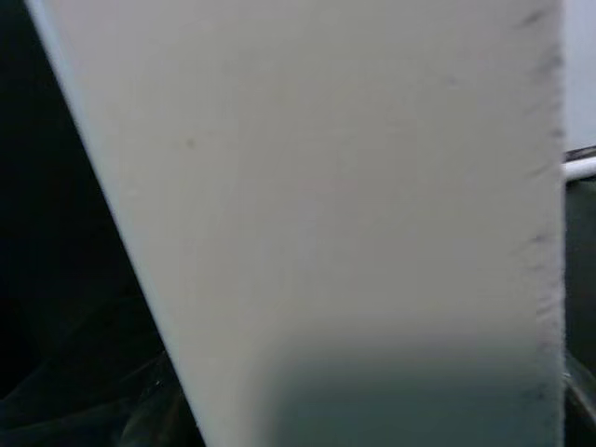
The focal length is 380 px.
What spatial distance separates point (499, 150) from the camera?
5.3 centimetres

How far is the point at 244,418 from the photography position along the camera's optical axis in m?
0.063

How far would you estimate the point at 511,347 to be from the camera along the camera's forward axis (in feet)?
0.197

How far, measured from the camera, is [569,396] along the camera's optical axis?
6.1 cm

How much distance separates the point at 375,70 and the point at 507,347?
48 millimetres

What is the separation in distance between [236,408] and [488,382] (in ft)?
0.138

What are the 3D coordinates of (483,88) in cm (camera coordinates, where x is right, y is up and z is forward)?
(2.4, 1.8, 5.1)

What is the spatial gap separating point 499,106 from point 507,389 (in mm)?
45

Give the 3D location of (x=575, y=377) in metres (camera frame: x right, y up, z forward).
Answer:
(0.045, -0.026, 0.063)

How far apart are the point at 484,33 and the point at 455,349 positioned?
0.151 feet

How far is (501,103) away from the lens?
51mm

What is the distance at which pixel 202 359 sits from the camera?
0.061m

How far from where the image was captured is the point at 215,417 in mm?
64

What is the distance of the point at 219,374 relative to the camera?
61 mm

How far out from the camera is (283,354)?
60mm

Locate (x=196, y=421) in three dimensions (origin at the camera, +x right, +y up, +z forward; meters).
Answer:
(-0.019, -0.035, 0.065)
